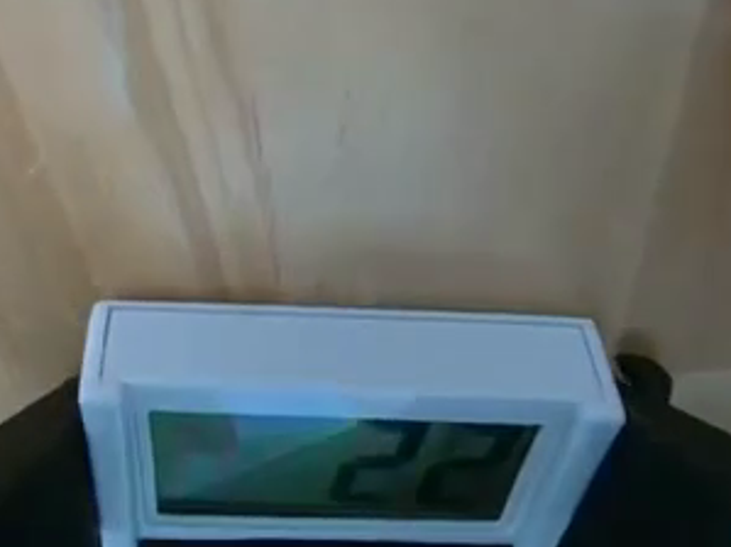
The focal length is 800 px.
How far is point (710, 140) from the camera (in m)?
0.083
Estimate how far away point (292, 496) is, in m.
0.099
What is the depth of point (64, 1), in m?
0.073
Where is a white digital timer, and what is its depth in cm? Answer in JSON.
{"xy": [294, 423], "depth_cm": 8.9}
